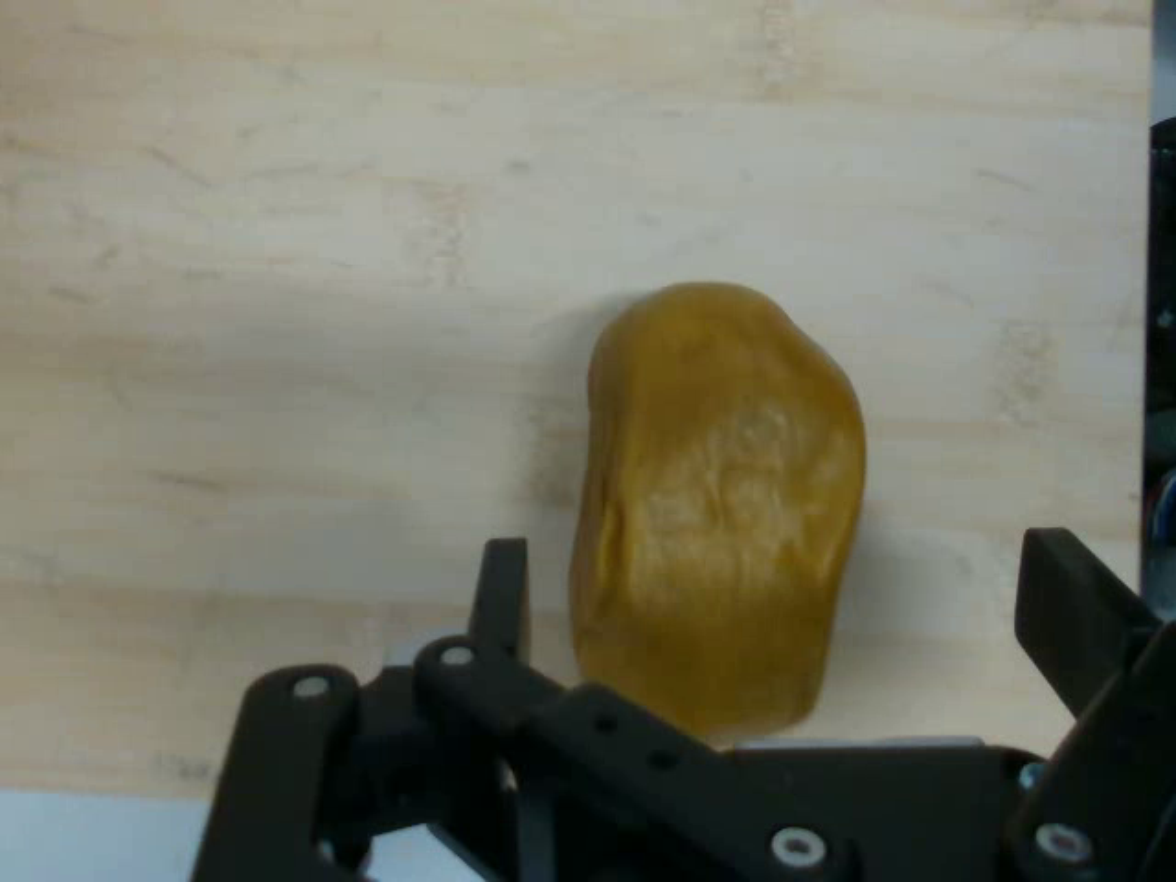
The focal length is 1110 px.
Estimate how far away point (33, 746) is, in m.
0.246
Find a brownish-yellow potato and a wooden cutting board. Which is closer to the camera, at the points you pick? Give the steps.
Brownish-yellow potato: at (724, 476), depth ~ 20.8 cm
Wooden cutting board: at (324, 243), depth ~ 25.7 cm
Depths: 20.8 < 25.7
Closer to the camera: brownish-yellow potato
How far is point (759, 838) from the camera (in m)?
0.096
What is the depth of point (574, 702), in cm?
12.0
